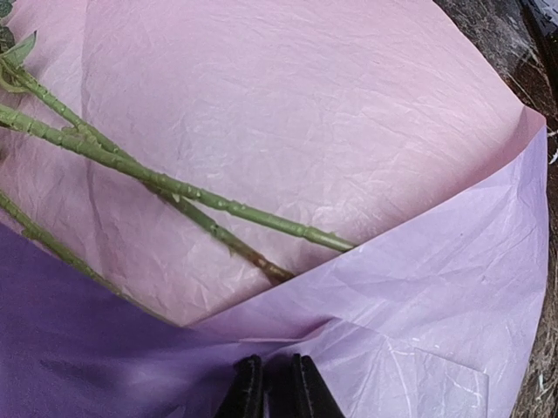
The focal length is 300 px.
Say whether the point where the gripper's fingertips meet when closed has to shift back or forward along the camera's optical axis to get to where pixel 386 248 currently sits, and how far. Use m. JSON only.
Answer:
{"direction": "forward", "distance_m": 0.022}

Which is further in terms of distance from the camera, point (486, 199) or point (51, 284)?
point (486, 199)

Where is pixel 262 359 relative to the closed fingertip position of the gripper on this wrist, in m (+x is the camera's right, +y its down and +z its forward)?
(-0.005, -0.006, -0.005)

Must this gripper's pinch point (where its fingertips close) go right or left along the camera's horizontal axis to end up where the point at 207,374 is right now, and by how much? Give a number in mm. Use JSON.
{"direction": "left", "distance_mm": 26}

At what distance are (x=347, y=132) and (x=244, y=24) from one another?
3.55 inches

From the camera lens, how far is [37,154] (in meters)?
0.117

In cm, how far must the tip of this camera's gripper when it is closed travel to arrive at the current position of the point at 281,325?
1.6

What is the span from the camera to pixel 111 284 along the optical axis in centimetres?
10.4

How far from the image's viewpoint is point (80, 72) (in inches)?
5.28

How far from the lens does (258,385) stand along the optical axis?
0.234ft

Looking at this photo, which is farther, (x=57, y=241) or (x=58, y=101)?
(x=58, y=101)

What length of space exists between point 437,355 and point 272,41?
0.175 m

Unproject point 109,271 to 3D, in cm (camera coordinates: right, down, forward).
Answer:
(-6.4, 2.4, 10.5)

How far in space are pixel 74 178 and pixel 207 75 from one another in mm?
81

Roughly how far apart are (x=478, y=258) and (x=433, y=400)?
0.222 feet

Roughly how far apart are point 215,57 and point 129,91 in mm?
48

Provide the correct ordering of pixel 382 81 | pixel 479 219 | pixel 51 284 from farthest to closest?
1. pixel 382 81
2. pixel 479 219
3. pixel 51 284

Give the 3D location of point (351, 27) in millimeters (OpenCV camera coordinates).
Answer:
(50, -114, 158)

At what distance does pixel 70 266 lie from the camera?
0.341 feet

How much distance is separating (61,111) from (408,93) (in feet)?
0.614

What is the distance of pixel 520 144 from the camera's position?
0.469ft

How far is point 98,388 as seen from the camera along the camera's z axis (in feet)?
0.296

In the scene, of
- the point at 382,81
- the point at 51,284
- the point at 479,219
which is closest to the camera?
the point at 51,284

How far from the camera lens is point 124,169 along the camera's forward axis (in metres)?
0.118

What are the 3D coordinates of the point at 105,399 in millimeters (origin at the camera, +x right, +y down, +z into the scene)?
(-66, 75, 89)

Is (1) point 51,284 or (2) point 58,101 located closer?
(1) point 51,284

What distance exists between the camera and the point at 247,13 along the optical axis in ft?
0.507
